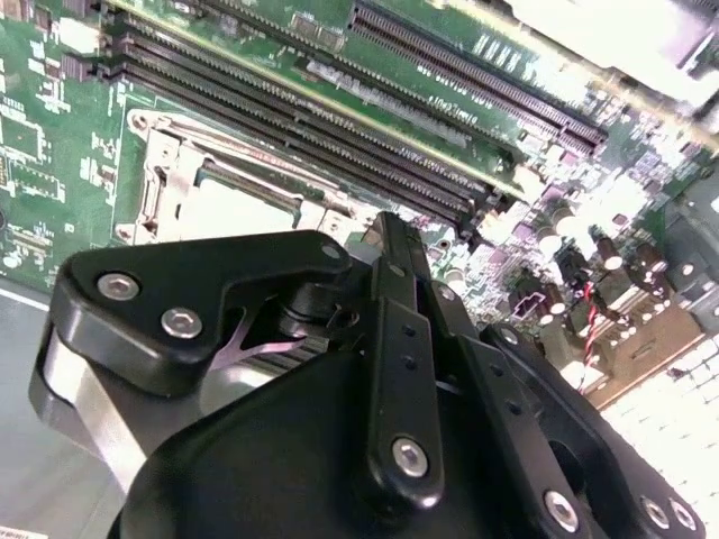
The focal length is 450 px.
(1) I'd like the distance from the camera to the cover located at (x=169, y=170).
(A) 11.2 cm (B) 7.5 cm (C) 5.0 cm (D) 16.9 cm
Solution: D
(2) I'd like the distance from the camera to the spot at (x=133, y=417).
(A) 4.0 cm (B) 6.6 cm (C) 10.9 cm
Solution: B
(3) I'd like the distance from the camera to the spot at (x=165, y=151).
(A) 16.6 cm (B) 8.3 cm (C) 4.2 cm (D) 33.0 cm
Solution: A
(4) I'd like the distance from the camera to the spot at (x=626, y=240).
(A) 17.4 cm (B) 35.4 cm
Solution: A
